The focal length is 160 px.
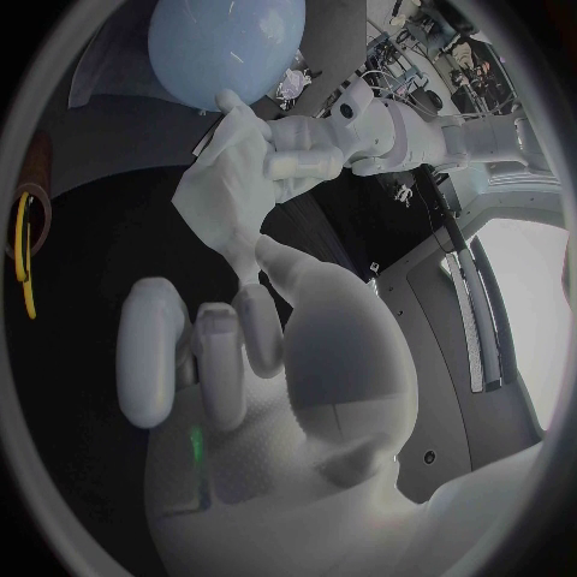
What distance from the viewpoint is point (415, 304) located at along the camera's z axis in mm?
1526

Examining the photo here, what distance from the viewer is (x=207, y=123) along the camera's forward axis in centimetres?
27.0

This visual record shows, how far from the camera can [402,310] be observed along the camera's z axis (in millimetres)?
1637

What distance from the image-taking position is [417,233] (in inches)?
80.24

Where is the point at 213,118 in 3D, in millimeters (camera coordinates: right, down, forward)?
(-163, -313, 271)

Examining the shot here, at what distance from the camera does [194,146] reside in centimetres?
29.2

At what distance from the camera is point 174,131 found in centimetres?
22.3

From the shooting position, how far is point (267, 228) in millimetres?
1010

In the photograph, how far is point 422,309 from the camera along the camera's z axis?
1.395 m

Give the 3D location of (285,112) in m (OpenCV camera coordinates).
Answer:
(0.004, -0.468, 0.417)

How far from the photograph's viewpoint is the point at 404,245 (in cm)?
222.6
